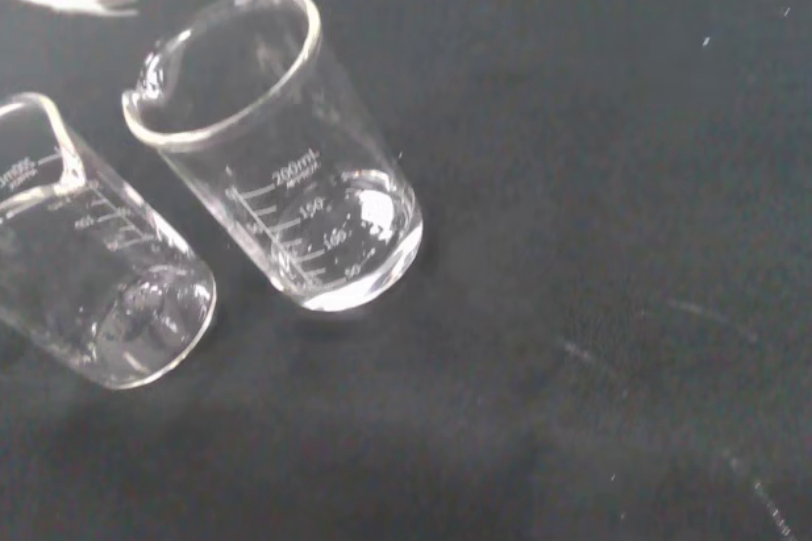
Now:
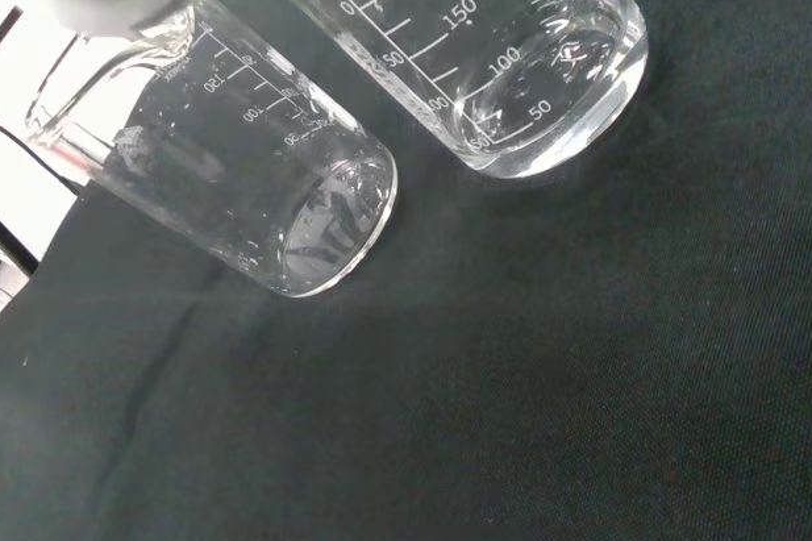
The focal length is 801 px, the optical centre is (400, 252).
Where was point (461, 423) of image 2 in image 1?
[282, 504]
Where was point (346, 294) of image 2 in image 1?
[169, 389]
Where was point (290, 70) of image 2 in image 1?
[139, 201]
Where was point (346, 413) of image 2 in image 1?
[175, 495]
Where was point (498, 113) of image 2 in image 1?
[322, 270]
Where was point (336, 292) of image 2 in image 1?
[158, 387]
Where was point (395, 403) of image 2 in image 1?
[222, 487]
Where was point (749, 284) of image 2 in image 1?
[487, 414]
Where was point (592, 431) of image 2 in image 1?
[384, 511]
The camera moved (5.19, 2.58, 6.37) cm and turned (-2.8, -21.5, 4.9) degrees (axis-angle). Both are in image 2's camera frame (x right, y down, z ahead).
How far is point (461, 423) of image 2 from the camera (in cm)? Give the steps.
Match in image 1: (282, 504)
Lens distortion: small
With the camera's turn undone = (282, 504) rotated by (2.8, 21.5, -4.9) degrees = (607, 462)
Shift in x = 607 - 461 = 146 px
Pixels from centre = 607 - 400 = 207 px
Depth = (focal length × move right - pixels from centre × move ahead) / shift = (801 × 5.19 - 207 × 6.37) / 146 = (4157.19 - 1318.59) / 146 = 2838.6 / 146 = 19.4 cm
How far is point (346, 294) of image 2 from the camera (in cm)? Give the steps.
Match in image 1: (169, 389)
Lens distortion: small
With the camera's turn undone = (169, 389) rotated by (2.8, 21.5, -4.9) degrees = (486, 351)
Shift in x = 486 - 346 = 140 px
Pixels from centre = 486 - 400 = 86 px
Depth = (focal length × move right - pixels from centre × move ahead) / shift = (801 × 5.19 - 86 × 6.37) / 140 = (4157.19 - 547.82) / 140 = 3609.37 / 140 = 25.8 cm
